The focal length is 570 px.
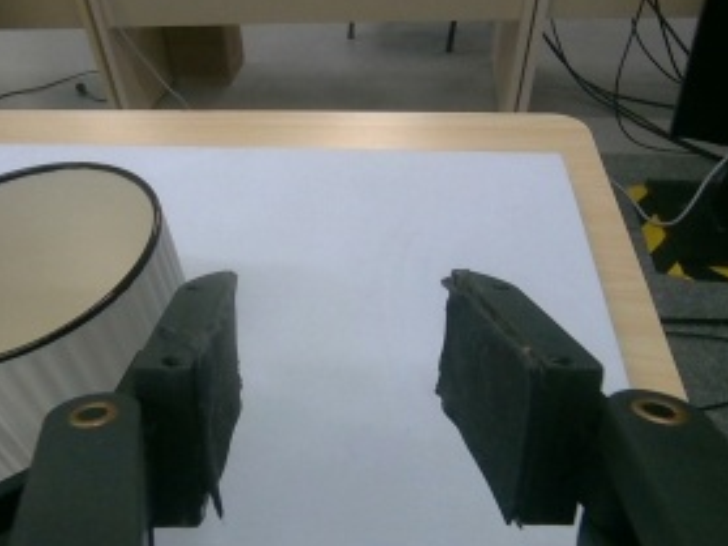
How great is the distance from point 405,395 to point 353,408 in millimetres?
21

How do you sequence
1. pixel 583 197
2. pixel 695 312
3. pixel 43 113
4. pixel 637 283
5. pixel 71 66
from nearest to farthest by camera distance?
pixel 637 283 → pixel 583 197 → pixel 43 113 → pixel 695 312 → pixel 71 66

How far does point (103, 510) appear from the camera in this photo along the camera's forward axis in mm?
51

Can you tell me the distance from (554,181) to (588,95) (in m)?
1.734

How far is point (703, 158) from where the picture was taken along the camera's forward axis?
5.255 feet

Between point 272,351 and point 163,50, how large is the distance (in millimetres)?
1959

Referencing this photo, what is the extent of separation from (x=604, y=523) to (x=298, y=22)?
1634mm

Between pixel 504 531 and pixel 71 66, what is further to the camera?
pixel 71 66

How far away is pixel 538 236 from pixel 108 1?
1644 mm

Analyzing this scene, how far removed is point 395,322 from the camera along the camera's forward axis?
0.257m

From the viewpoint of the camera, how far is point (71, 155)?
37.3cm

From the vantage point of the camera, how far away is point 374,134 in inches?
16.63

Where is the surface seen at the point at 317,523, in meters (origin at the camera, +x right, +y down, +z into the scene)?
(-0.016, 0.084, 0.189)

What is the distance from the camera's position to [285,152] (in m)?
0.366

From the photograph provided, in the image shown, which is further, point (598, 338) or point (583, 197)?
point (583, 197)

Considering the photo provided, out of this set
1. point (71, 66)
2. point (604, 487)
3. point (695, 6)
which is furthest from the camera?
point (71, 66)

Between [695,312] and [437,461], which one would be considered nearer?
[437,461]

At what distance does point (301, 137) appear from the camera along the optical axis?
422mm

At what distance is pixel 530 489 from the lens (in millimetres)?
79

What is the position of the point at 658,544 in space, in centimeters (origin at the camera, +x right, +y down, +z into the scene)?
(2.8, 2.6, 5.7)

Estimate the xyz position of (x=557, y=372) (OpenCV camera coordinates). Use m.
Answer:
(0.023, 0.012, 0.073)

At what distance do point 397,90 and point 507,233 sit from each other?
1.759 meters

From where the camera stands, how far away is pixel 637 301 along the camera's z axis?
0.949 feet
